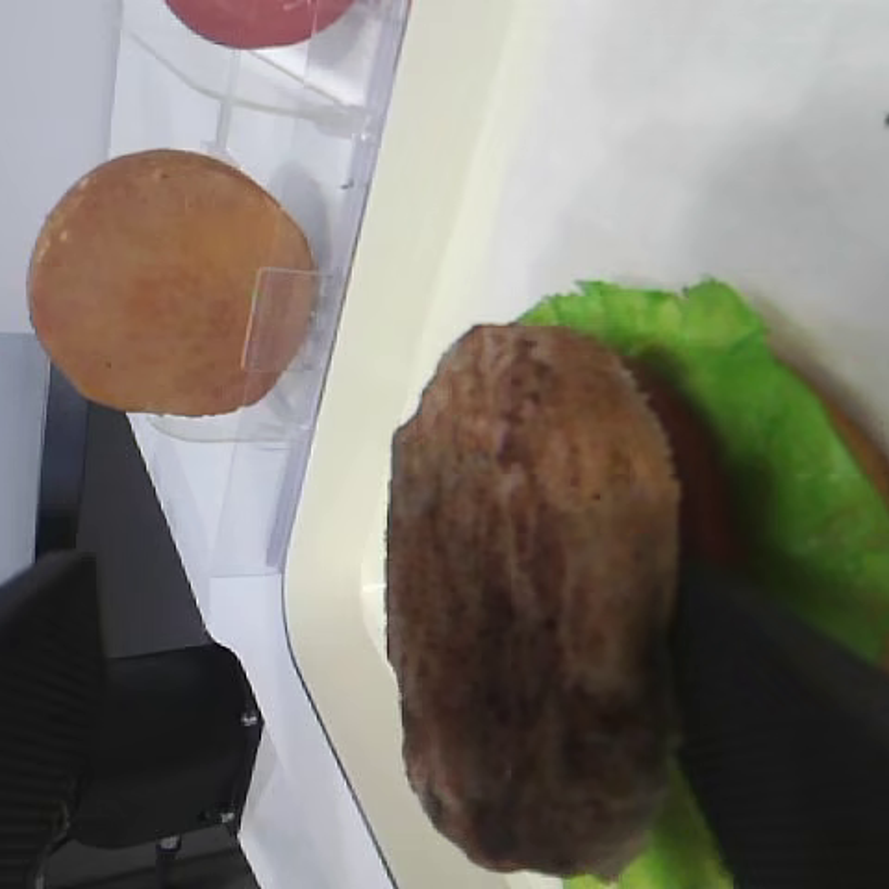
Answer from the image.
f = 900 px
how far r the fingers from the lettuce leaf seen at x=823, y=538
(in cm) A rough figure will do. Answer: 6 centimeters
